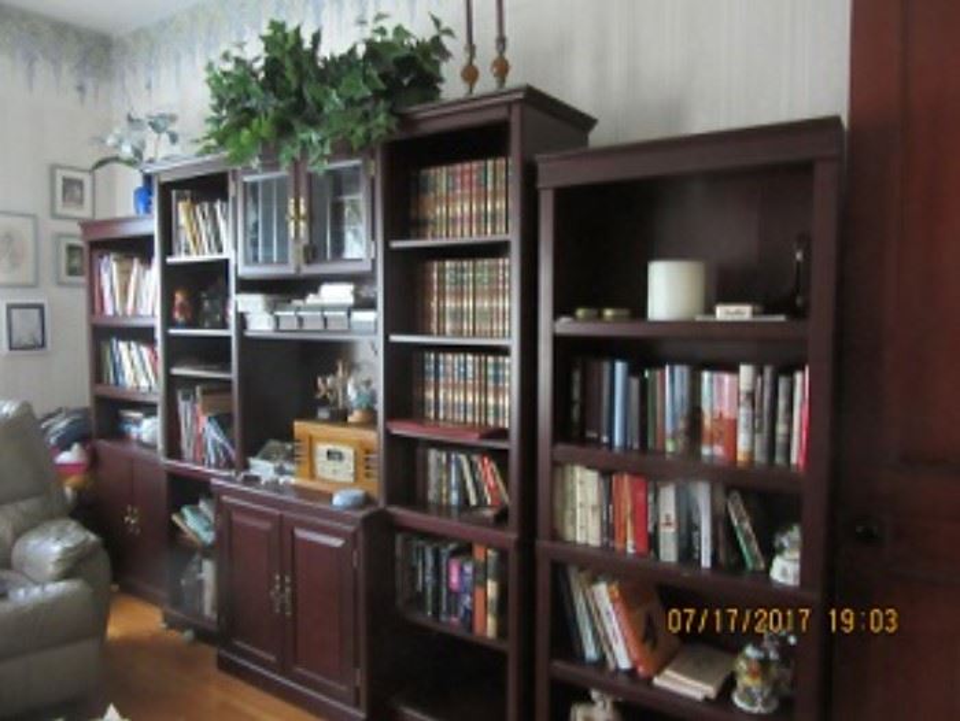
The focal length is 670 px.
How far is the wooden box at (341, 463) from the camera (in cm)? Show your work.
Edges: (295, 458), (378, 458)
True size: about 28.2 cm
Apparent size = 378 - 295 = 83 px
Depth = focal length * true size / apparent size = 670 * 28.2 / 83 = 227.6 cm
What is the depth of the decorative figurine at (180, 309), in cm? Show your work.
Edges: (181, 287), (181, 327)
True size: about 16.4 cm
Apparent size = 327 - 287 = 40 px
Depth = focal length * true size / apparent size = 670 * 16.4 / 40 = 274.7 cm
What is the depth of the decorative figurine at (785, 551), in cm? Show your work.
Edges: (793, 523), (791, 586)
True size: about 14.6 cm
Apparent size = sqrt((793 - 791)^2 + (586 - 523)^2) = 63 px
Depth = focal length * true size / apparent size = 670 * 14.6 / 63 = 155.3 cm
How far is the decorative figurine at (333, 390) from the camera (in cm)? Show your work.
Edges: (339, 358), (332, 421)
True size: about 24.2 cm
Apparent size = sqrt((339 - 332)^2 + (421 - 358)^2) = 63 px
Depth = focal length * true size / apparent size = 670 * 24.2 / 63 = 257.4 cm
